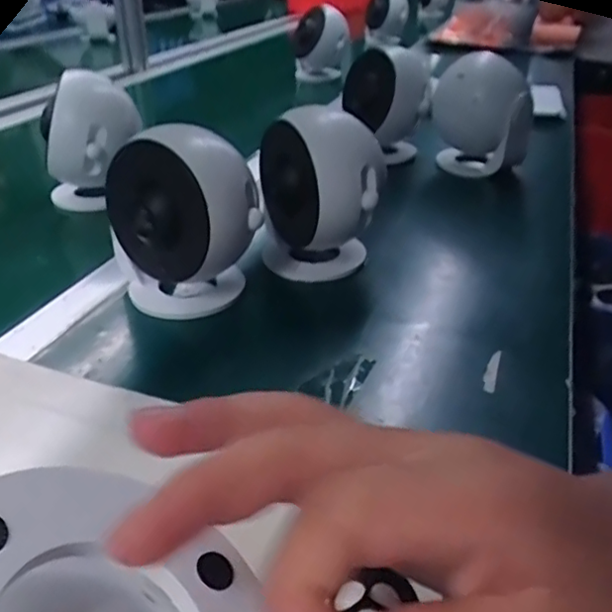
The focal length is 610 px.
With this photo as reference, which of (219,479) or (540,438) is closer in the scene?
(219,479)

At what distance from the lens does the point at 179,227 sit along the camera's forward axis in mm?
421

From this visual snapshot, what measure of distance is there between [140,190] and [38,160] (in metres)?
0.280

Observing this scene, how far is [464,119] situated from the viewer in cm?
67.8

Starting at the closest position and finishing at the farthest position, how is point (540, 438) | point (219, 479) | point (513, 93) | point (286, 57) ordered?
point (219, 479) → point (540, 438) → point (513, 93) → point (286, 57)

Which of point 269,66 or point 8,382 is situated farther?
point 269,66

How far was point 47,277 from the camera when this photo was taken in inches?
25.86

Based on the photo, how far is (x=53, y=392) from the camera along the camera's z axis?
0.383 meters

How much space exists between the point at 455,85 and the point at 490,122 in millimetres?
57

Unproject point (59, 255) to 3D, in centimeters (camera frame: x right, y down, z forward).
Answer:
(-26.7, -5.5, 65.8)

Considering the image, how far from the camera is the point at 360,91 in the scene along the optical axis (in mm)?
706

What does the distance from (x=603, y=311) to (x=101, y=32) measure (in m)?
1.307

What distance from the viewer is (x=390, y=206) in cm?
66.2

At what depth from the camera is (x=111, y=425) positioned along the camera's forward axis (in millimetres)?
366

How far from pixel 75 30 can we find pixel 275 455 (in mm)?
1582

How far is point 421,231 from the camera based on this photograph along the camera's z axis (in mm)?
635

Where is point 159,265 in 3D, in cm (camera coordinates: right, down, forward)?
(-10.8, -3.0, 44.8)

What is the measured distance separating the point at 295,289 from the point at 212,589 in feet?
1.184

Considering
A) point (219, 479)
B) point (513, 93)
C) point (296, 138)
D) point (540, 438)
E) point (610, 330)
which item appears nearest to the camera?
point (219, 479)

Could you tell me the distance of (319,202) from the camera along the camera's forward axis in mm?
458

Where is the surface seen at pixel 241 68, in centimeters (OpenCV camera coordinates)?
(-13.7, -50.2, 128.4)

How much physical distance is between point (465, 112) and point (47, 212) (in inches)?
18.42

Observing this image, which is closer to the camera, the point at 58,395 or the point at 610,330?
the point at 58,395
